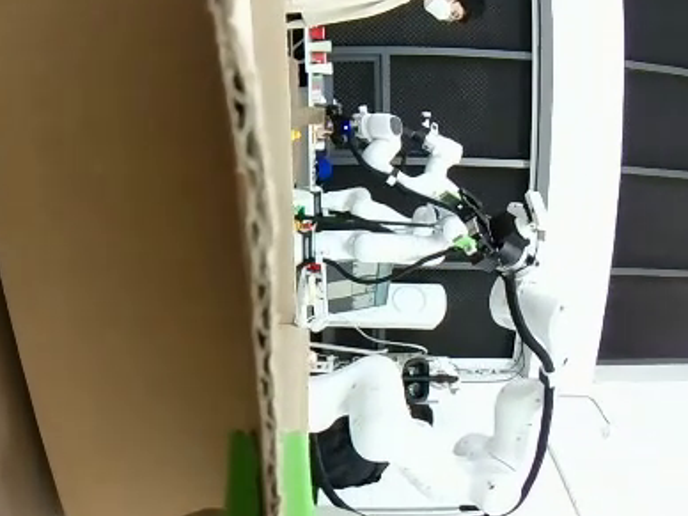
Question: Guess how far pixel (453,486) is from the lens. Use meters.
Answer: about 1.285 meters

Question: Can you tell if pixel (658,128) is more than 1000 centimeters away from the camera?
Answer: no

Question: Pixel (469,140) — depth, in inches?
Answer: about 192.6 inches

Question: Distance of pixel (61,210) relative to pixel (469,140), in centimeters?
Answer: about 493.0 centimeters

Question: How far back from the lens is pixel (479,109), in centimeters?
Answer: about 480.9 centimeters

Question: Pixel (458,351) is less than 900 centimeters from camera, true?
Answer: yes

